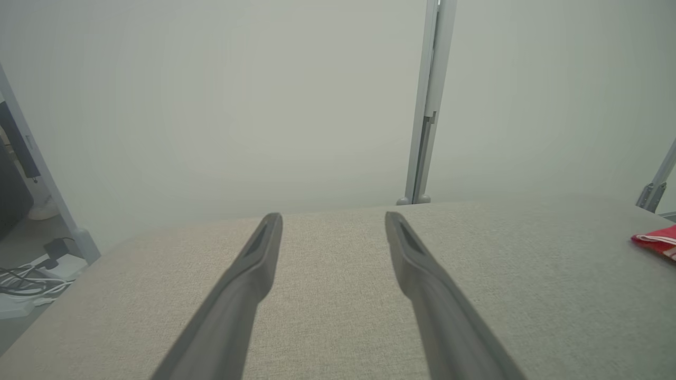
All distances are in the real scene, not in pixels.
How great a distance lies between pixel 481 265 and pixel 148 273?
0.463 m

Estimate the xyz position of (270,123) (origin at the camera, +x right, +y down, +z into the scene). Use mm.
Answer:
(-184, -193, 671)

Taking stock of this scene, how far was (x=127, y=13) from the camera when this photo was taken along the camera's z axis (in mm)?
519

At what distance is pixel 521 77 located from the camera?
0.723 meters

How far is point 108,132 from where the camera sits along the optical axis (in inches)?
23.89

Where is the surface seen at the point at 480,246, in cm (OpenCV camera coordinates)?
(20.9, 7.4, 38.3)

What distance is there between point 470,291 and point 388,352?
13.2 centimetres

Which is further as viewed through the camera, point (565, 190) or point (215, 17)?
point (565, 190)

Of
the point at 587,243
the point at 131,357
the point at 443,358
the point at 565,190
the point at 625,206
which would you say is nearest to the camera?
the point at 443,358

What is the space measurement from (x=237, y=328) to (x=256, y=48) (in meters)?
0.676

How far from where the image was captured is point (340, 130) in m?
0.710

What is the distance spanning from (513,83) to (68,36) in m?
1.100

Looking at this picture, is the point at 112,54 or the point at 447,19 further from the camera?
the point at 447,19

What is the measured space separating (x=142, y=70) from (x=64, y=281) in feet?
2.749

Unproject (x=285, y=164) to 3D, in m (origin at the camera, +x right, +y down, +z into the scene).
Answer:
(-0.153, -0.094, 0.723)

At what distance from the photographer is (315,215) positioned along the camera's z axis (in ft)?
1.613

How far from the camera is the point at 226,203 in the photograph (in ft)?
2.427

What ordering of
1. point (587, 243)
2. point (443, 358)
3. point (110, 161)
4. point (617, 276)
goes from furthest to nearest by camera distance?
1. point (110, 161)
2. point (587, 243)
3. point (617, 276)
4. point (443, 358)

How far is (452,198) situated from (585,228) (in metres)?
0.444

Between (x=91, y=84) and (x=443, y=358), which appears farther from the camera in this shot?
(x=91, y=84)

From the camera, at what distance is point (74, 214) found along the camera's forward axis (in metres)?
0.673

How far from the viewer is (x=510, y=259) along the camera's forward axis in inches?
14.03

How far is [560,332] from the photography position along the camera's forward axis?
258 mm
